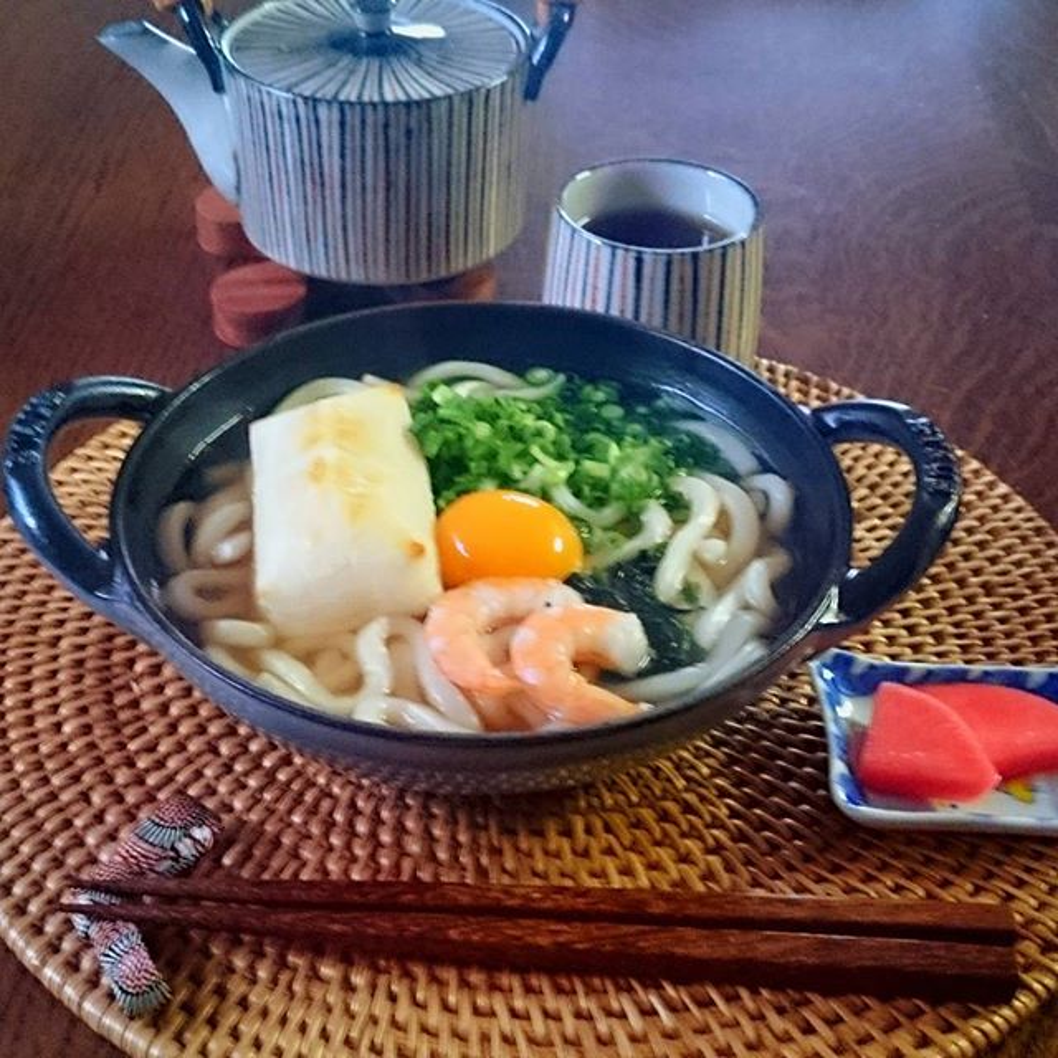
- distance camera to the wooden chopstick at (625, 948): 45 cm
- shallower of the striped ceramic cup at (662, 250) and the grilled mochi at (343, 513): The grilled mochi
- range to the spot at pixel (503, 285): 70 cm
- the shrimp at (480, 620) depth from viewpoint: 51 cm
- estimated depth of the patterned chopstick rest at (131, 860): 47 cm
- far object the spot at pixel (1012, 425) vs the spot at pixel (493, 551): The spot at pixel (1012, 425)
